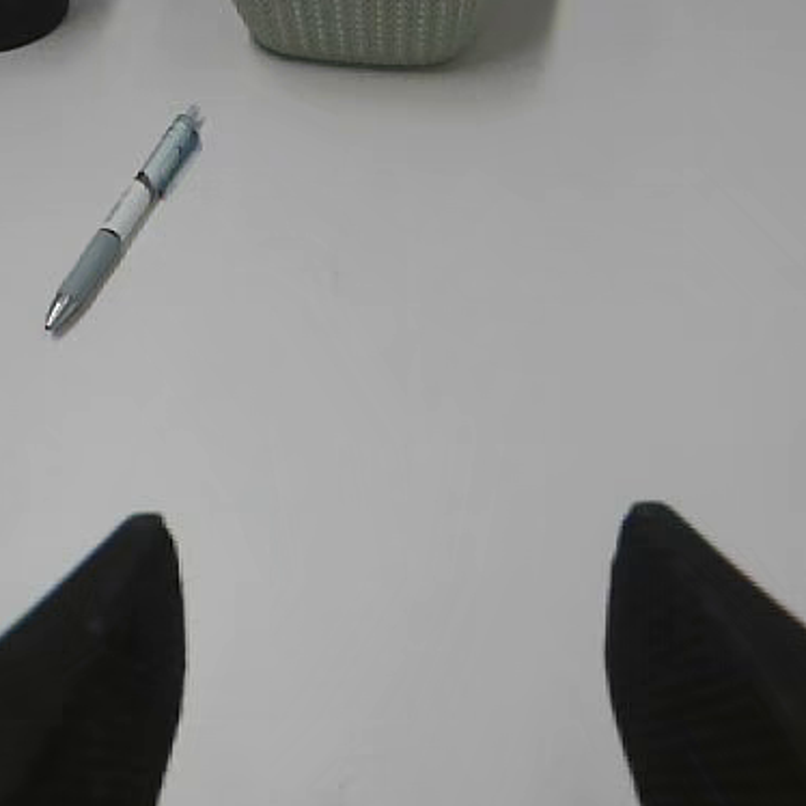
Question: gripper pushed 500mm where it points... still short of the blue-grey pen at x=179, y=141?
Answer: No.

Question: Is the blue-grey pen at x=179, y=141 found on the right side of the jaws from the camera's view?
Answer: No.

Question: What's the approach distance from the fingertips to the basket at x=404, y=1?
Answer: 42.8cm or so.

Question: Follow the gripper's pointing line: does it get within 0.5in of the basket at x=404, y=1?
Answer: No.

